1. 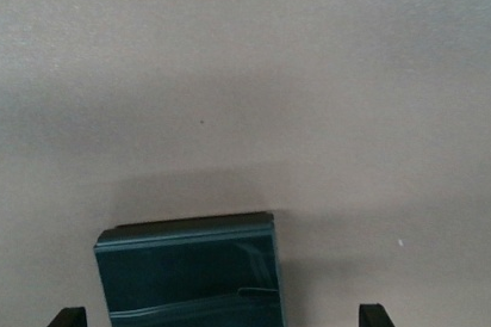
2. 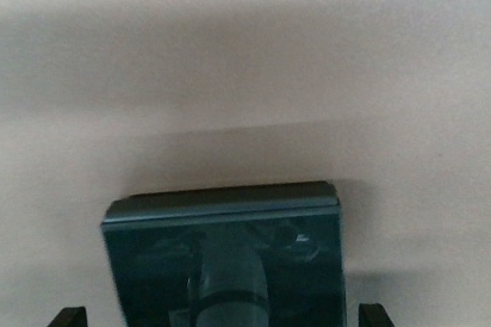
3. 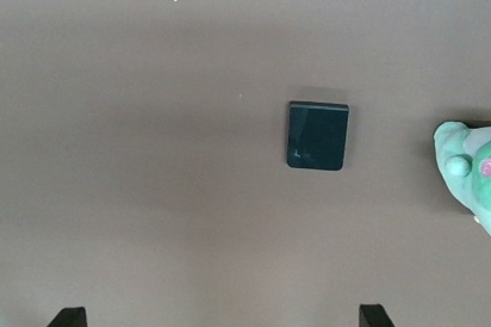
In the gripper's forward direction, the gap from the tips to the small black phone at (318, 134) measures 41.5 cm.
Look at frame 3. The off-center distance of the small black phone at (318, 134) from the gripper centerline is 9.5 cm right.
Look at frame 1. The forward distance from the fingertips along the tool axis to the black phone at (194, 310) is 1.8 cm.
